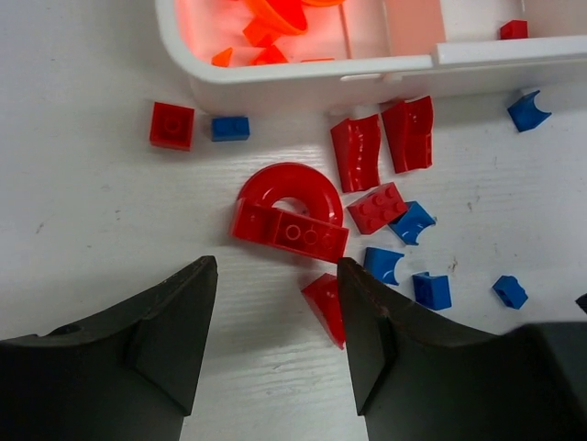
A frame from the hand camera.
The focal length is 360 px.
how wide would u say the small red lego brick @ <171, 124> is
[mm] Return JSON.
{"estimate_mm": 16}
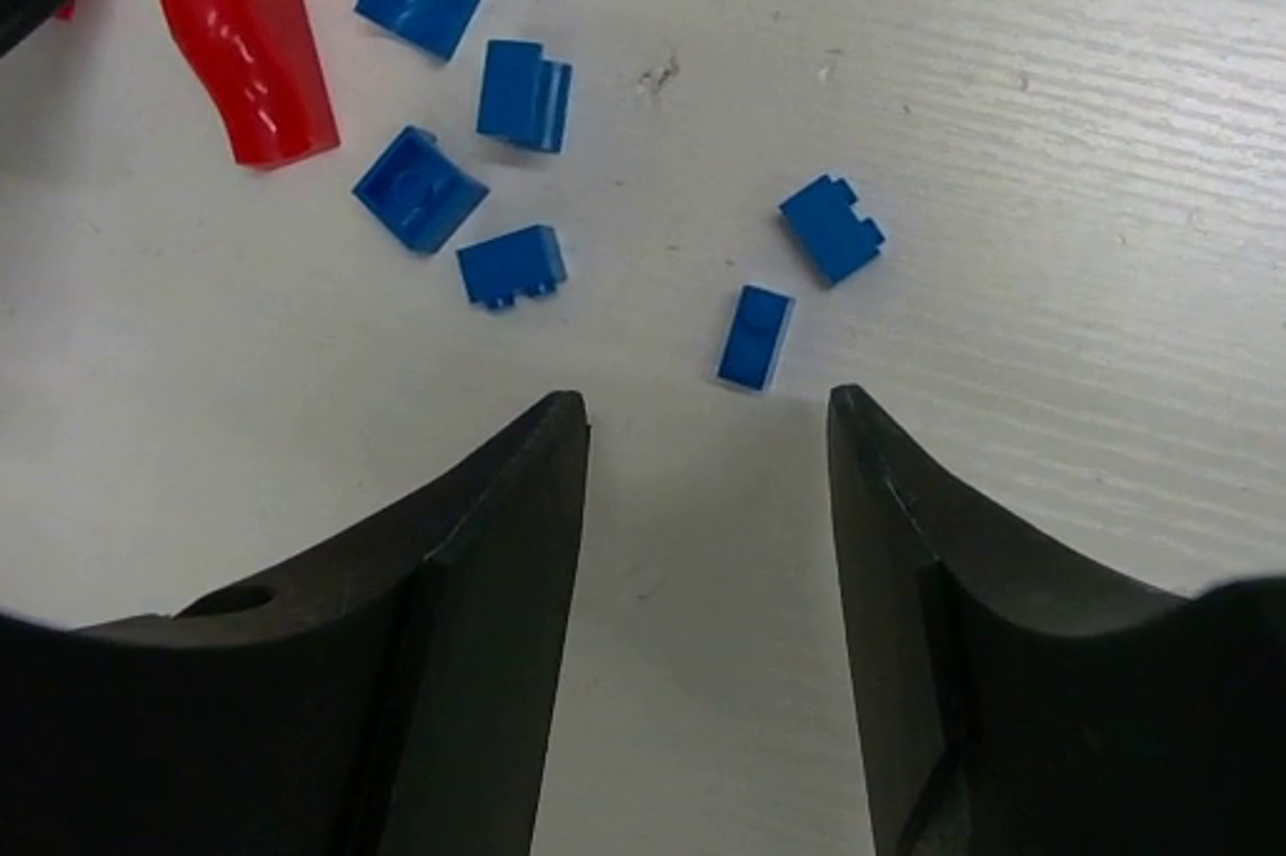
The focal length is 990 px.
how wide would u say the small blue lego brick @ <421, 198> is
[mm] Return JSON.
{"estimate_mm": 17}
